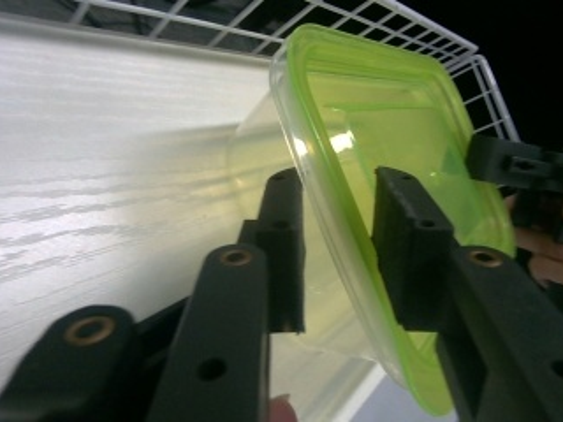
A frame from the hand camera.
Q1. Please report the distance between the lens and the spot at pixel (505, 174). Use a full sentence.
A1. The camera's distance to the spot at pixel (505, 174) comes out to 19.5 cm.

Q2. i need the depth for the spot at pixel (446, 266)
Use a full sentence.
A2. Judging by eye, the spot at pixel (446, 266) is 7.8 cm from the camera.

Q3. How far is the spot at pixel (412, 319) from me, looking through this camera? Use a full sentence.
A3. The spot at pixel (412, 319) sits 8.8 cm from the camera.

Q4. Give the 3D distance separating the spot at pixel (467, 357) and the spot at pixel (412, 319). Use a full sentence.
A4. The distance of the spot at pixel (467, 357) from the spot at pixel (412, 319) is about 1.8 cm.

Q5. what is distance between the spot at pixel (558, 213) and the spot at pixel (504, 306)
Use a full sentence.
A5. A straight line from the spot at pixel (558, 213) to the spot at pixel (504, 306) would be 22.1 cm long.

